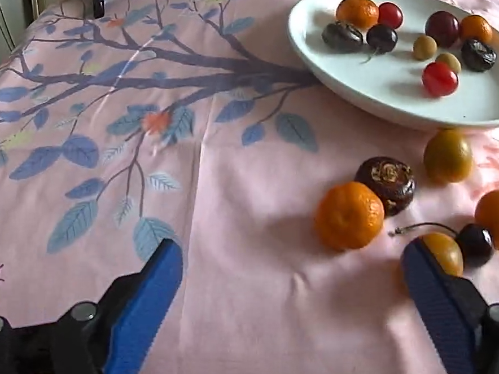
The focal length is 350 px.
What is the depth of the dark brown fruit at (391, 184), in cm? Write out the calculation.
True span: about 4.0 cm
Endpoints: (369, 158), (409, 205)
Span in pixels = sqrt((409 - 369)^2 + (205 - 158)^2) = 62 px
Distance from the camera = focal length * true span / span in pixels = 350 * 4.0 / 62 = 22.6 cm
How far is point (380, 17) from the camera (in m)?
0.356
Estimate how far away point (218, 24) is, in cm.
37.6
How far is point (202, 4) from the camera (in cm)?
41.0
